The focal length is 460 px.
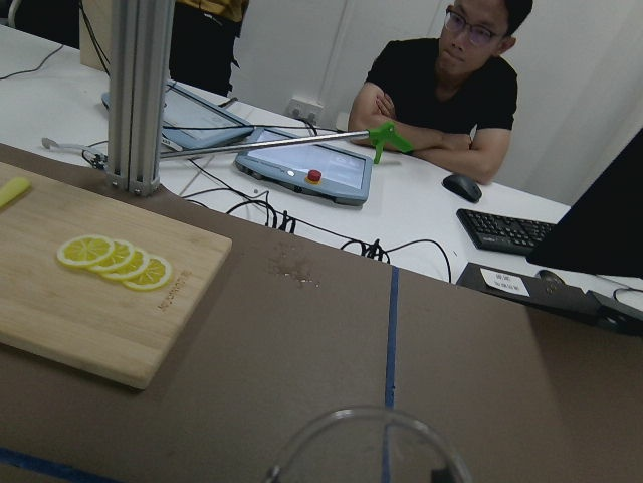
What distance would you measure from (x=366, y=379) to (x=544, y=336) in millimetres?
267

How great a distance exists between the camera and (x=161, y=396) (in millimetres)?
415

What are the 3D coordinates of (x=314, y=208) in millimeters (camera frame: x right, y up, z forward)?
(-15, 58, 875)

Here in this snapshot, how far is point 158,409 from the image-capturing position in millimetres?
406

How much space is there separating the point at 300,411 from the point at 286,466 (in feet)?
0.18

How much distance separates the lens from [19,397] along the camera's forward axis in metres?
0.39

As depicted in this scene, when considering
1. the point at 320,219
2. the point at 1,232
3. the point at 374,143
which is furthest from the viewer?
the point at 374,143

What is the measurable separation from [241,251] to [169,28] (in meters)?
0.28

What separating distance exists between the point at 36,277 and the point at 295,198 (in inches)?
19.69

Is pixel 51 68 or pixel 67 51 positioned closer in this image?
pixel 51 68

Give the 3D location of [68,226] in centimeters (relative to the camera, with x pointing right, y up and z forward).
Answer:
(-28.3, 1.4, 51.7)

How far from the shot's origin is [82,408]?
1.283ft

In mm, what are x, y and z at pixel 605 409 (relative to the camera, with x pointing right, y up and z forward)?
(322, -192, 527)

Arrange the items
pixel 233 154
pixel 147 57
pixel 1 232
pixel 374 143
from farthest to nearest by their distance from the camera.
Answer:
1. pixel 374 143
2. pixel 233 154
3. pixel 147 57
4. pixel 1 232

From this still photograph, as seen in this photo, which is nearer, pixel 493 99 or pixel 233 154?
pixel 233 154

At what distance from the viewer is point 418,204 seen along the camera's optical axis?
3.219 feet

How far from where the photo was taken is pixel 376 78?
4.053ft

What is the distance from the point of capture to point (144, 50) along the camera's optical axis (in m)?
0.55

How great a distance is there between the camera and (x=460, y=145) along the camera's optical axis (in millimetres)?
1152

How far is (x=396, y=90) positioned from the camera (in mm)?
1194

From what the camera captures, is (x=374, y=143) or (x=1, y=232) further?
(x=374, y=143)

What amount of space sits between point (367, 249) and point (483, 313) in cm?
25.1

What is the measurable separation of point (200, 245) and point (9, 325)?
20.8 centimetres
